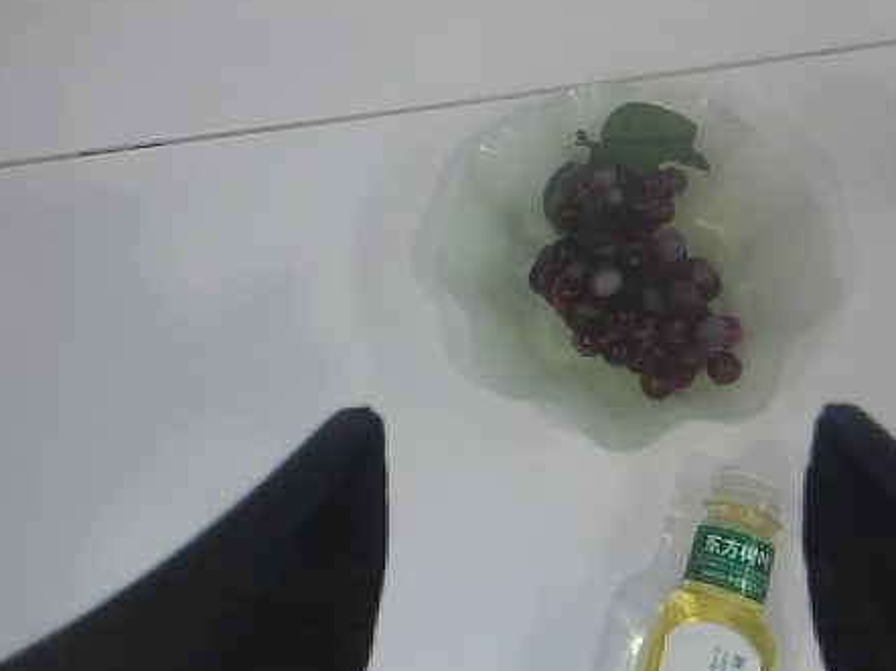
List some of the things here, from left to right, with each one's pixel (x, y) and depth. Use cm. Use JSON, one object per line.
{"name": "purple grape bunch", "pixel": [629, 290], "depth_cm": 52.2}
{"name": "translucent green bowl", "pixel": [767, 213], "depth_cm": 58.8}

